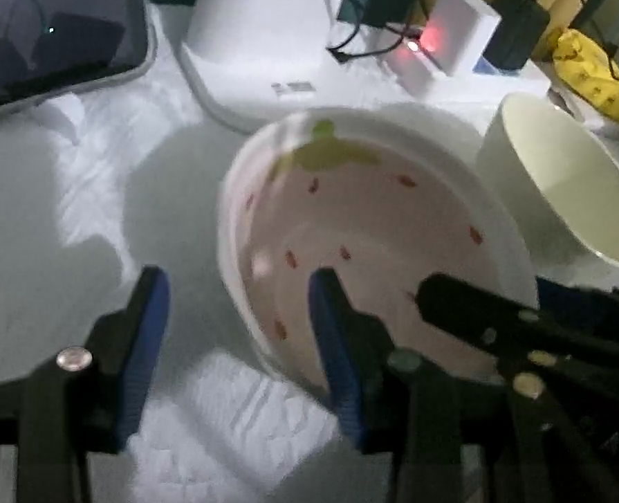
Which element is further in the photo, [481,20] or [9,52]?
[481,20]

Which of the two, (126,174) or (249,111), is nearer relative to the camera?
(126,174)

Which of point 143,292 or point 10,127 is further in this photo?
point 10,127

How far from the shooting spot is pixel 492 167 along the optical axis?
7.51 inches

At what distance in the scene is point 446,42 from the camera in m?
0.27

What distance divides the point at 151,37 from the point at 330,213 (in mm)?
129

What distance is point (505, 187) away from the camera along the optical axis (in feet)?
0.60

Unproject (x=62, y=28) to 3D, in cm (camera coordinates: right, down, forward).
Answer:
(-11.3, -10.2, 15.2)

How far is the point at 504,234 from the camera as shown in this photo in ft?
0.53

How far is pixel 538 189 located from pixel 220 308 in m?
0.14

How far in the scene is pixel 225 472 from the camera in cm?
13.0

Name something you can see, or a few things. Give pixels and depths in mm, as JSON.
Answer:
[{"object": "strawberry bowl", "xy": [366, 234], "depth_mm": 191}]

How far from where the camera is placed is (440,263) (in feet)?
0.59

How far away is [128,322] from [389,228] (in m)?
0.13

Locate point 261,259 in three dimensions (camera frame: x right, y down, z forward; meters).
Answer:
(-0.018, 0.003, 0.161)

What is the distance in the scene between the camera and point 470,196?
0.557 feet

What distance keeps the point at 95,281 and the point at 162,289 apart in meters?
0.05

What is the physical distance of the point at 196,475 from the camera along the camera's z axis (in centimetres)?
12.6
